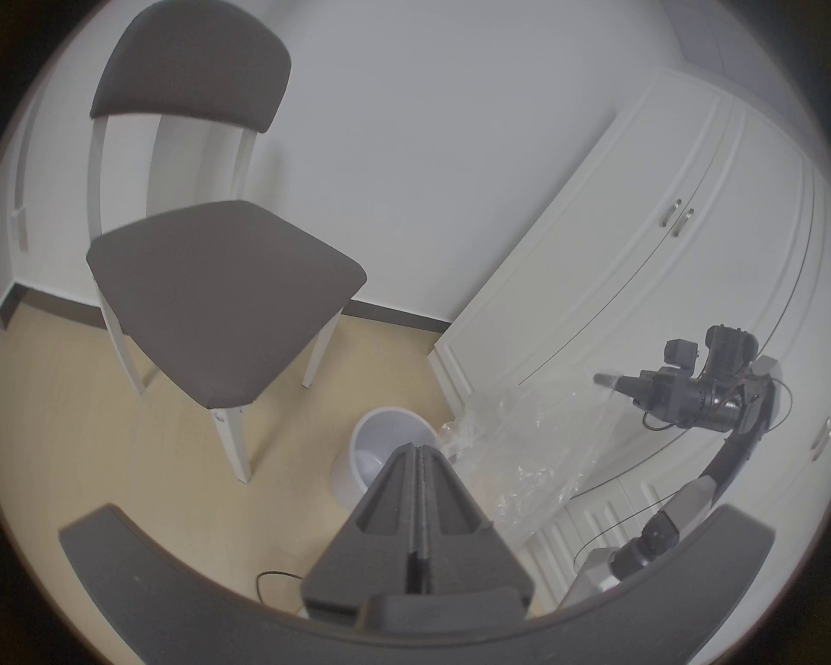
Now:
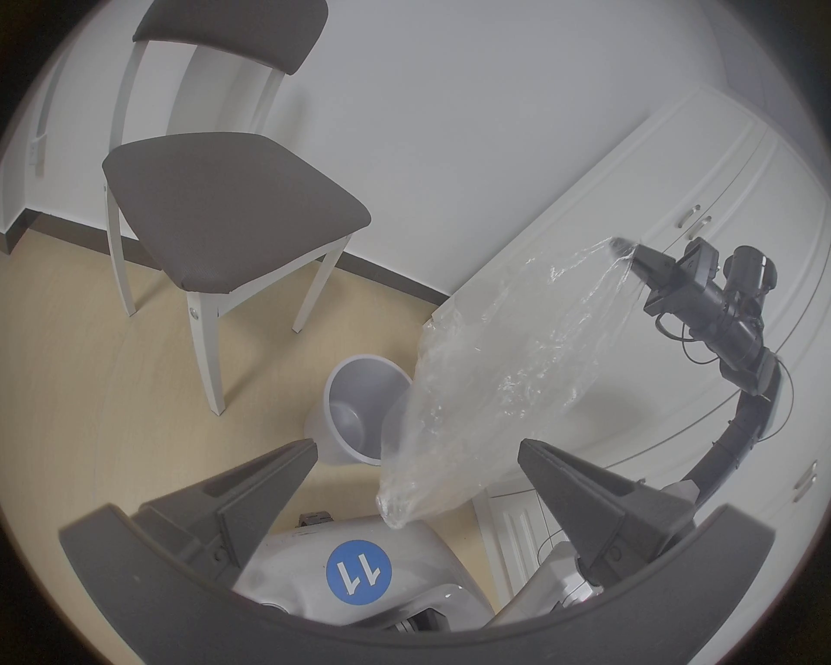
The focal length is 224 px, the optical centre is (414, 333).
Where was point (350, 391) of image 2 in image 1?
[371, 440]
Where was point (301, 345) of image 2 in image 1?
[314, 399]
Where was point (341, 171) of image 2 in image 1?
[326, 221]
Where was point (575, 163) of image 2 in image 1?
[550, 172]
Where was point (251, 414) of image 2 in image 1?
[277, 476]
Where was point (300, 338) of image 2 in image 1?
[312, 393]
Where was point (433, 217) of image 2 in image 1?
[422, 251]
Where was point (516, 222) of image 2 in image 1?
[503, 240]
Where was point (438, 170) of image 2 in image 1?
[420, 205]
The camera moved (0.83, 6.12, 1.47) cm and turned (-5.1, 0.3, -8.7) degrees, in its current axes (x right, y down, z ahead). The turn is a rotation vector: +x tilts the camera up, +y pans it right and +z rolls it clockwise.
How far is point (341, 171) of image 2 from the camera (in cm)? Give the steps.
Same point in image 1: (326, 221)
Lens distortion: too large to triangulate
Depth ≈ 63.2 cm
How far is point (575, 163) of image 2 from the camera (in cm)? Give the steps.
Same point in image 1: (550, 172)
Lens distortion: too large to triangulate
Depth ≈ 70.5 cm
